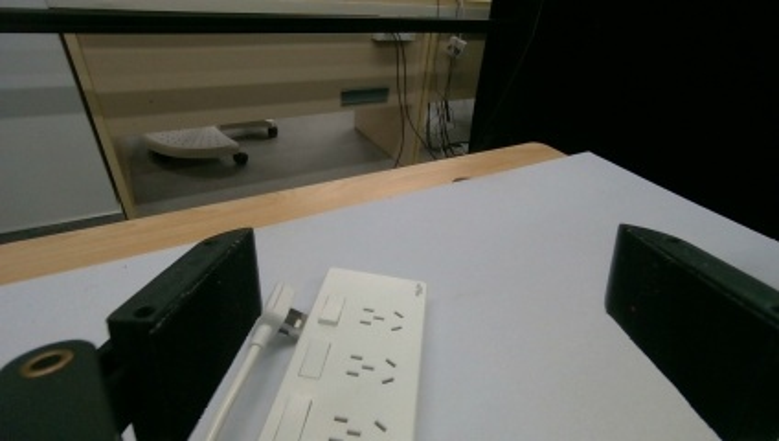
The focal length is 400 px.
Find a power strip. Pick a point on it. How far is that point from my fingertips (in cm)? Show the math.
Where the fingertips would meet: pixel (423, 247), depth ≈ 11.4 cm
Power strip: pixel (349, 384), depth ≈ 25.1 cm
Forward = object depth − fingertip depth = 25.1 − 11.4 = 13.7 cm
Right of the fingertips ≈ -3.5 cm
Down from the fingertips ≈ 9.6 cm
Straight-line distance = √(forward² + right² + down²) = √(13.7² + (-3.5)² + 9.6²) = 17.1 cm
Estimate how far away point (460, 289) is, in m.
0.368
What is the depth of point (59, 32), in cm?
78.6
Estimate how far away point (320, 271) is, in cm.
37.2
